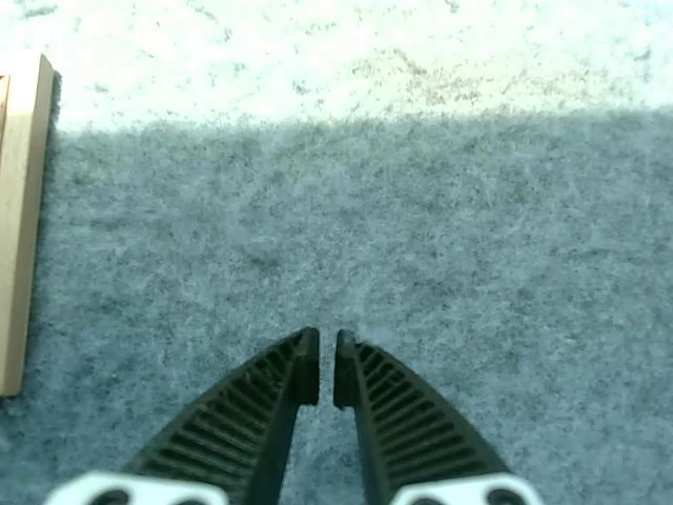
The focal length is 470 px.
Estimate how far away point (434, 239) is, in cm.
15.9
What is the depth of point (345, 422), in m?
0.143
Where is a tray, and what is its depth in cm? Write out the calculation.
Pixel: (23, 210)
Opposite edges: (26, 57), (26, 345)
Size in the image = 345 - 57 = 288 px
Actual size ≈ 10.2 cm
Depth = focal length · actual size / size in the image = 470 · 10.2 / 288 = 16.6 cm
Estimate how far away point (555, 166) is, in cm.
16.7
